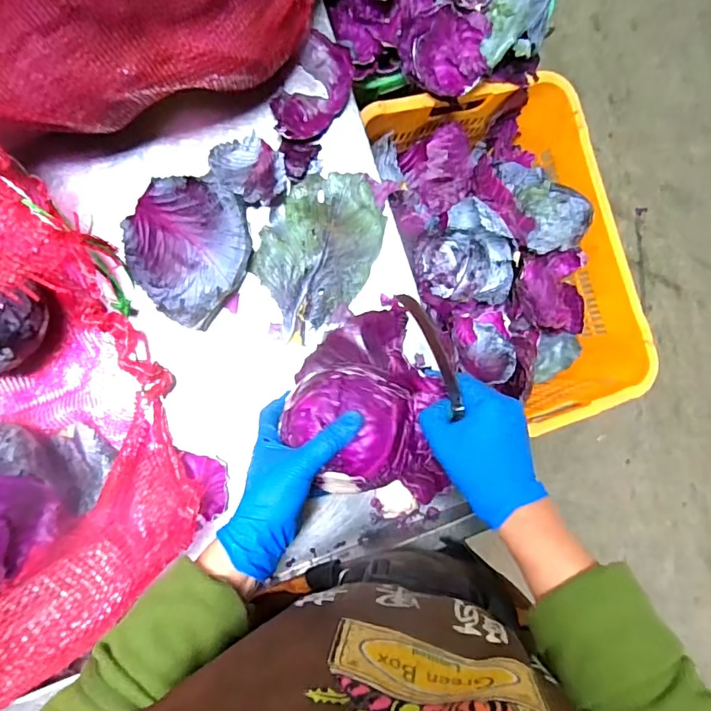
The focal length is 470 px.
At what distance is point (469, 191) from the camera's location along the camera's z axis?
32.46 inches

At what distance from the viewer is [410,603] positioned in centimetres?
33.0

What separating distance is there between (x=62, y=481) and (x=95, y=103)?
372mm

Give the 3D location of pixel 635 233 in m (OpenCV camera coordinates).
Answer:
(0.888, -0.388, 1.503)

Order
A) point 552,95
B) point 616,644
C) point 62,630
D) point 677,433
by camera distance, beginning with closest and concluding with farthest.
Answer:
point 616,644 < point 62,630 < point 552,95 < point 677,433

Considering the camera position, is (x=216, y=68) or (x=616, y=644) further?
(x=216, y=68)

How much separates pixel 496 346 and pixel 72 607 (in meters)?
0.72

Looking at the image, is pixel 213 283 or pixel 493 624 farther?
pixel 213 283

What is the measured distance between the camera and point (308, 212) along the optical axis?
0.54m

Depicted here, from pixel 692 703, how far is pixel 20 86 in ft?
2.19

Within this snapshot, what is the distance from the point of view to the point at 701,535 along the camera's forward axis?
1.60 m

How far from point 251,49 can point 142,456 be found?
1.369 ft

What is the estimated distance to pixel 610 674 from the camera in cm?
30.7

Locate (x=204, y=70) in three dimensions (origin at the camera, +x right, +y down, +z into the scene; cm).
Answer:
(-14.3, -27.0, 45.0)

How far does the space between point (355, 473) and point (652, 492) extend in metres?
1.50

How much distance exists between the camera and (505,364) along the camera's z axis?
2.821 feet

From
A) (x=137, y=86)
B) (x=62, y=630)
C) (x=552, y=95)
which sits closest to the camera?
(x=62, y=630)

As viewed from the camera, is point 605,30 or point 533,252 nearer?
point 533,252

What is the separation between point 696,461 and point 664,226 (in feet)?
2.71

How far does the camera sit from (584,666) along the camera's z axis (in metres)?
0.32

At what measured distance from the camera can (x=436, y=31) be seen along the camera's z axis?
744mm

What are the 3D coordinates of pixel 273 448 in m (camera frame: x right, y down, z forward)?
(-0.072, 0.082, 0.417)

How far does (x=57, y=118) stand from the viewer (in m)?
0.43
